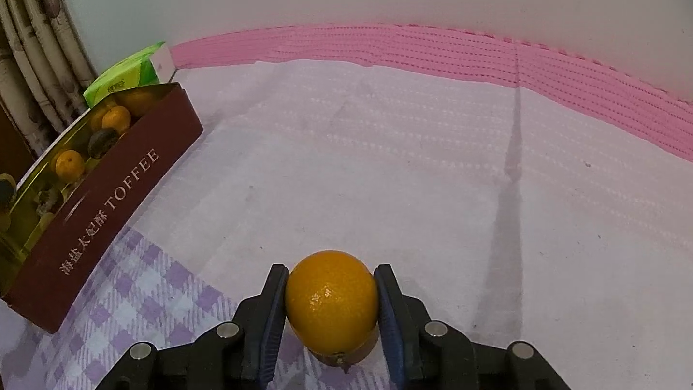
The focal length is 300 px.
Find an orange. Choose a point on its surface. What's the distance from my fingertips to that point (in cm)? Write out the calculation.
Where the fingertips would meet: at (334, 279), depth ≈ 12.9 cm
Orange: at (331, 297), depth ≈ 9.4 cm
Forward = object depth − fingertip depth = 9.4 − 12.9 = -3.5 cm
Right of the fingertips ≈ -0.1 cm
Down from the fingertips ≈ -0.4 cm
Straight-line distance = √(forward² + right² + down²) = √((-3.5)² + (-0.1)² + (-0.4)²) = 3.5 cm
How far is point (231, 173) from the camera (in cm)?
20.1
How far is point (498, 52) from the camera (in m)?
0.268
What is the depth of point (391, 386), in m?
0.099
